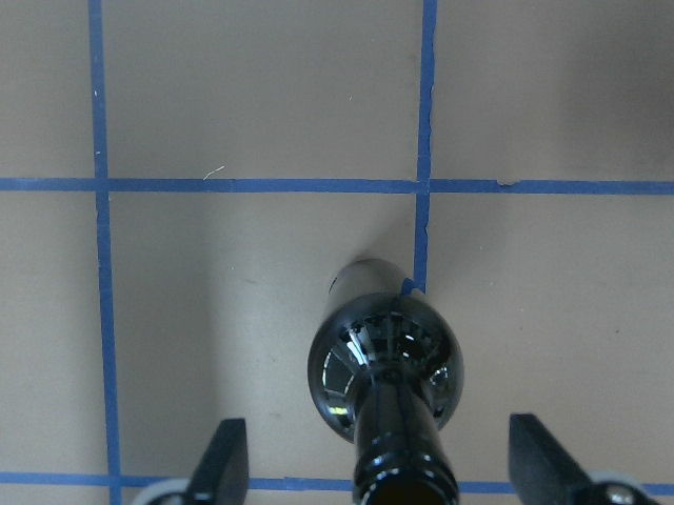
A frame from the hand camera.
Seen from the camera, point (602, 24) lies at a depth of 34.5 cm.
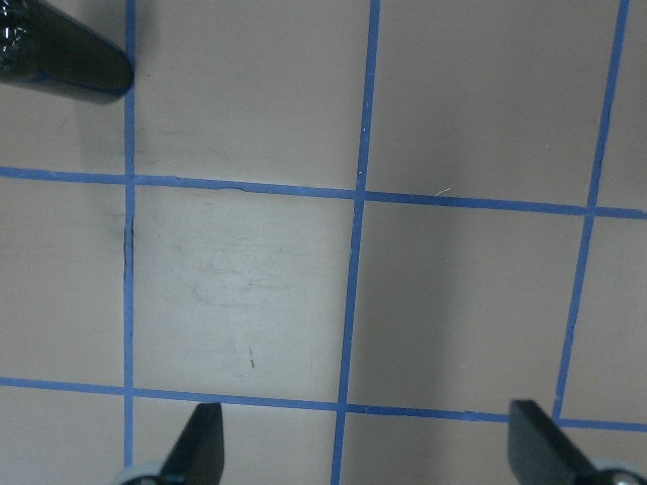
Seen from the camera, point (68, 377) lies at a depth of 52.4 cm.
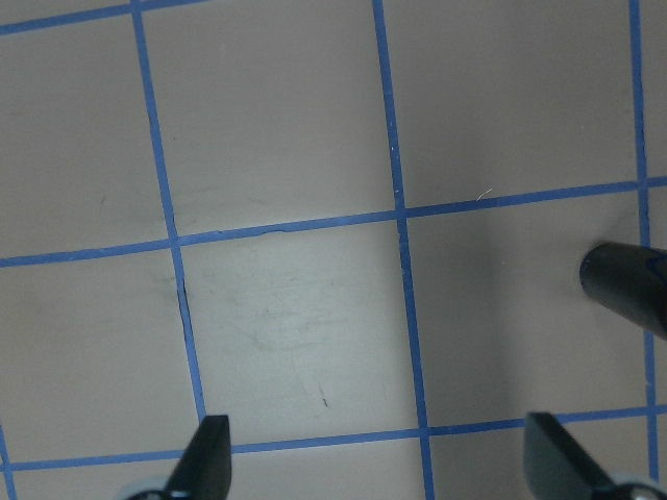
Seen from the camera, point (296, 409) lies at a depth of 52.7 cm.
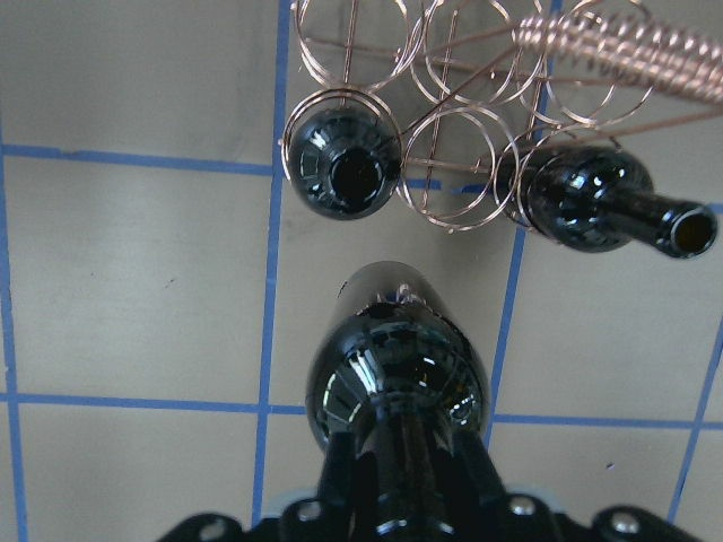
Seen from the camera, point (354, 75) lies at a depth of 46.0 cm.
